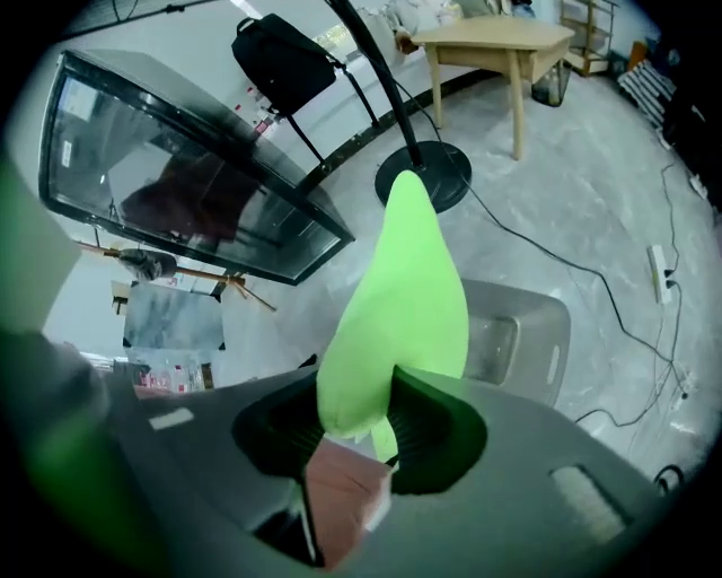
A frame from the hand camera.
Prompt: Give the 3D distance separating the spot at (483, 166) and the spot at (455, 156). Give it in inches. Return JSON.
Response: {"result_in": 4.9}

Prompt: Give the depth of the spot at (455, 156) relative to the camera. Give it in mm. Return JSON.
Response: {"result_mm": 553}

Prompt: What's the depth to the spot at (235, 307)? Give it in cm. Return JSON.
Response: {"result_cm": 115.2}

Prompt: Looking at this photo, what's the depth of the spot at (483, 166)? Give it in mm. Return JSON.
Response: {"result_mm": 524}

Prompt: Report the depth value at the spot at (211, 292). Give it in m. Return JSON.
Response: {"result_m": 1.275}

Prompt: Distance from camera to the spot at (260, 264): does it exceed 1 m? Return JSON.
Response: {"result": false}

